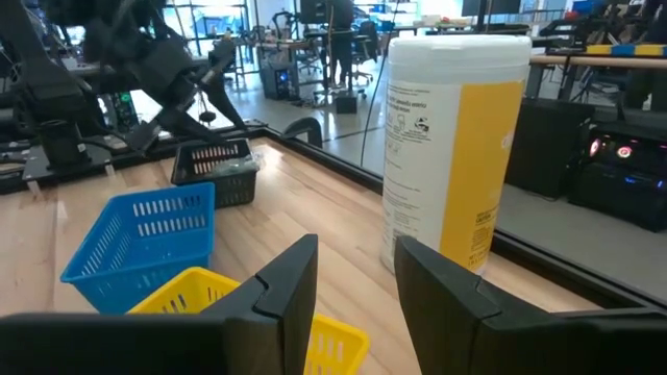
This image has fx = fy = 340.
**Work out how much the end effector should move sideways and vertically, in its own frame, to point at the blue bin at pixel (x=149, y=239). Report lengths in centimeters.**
22.4 centimetres left and 13.8 centimetres down

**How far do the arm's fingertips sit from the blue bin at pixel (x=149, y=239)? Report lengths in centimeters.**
roughly 36.7 centimetres

